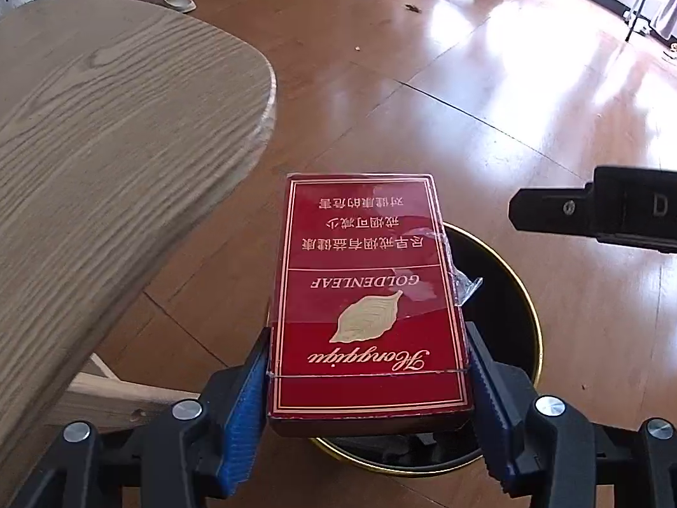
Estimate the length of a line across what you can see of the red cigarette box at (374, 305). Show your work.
Physical span ≈ 5.4 cm
Endpoints: (272, 305), (456, 305)
Span in the image = 456 - 272 = 184 px
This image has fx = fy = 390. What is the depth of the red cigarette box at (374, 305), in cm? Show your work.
Distance from the camera = focal length * physical span / span in the image = 390 * 5.4 / 184 = 11.4 cm
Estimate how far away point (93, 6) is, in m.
0.258
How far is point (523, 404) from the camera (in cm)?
7.7
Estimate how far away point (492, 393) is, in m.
0.083
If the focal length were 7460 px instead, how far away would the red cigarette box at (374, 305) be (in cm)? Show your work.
Distance from the camera = focal length * physical span / span in the image = 7460 * 5.4 / 184 = 218.9 cm
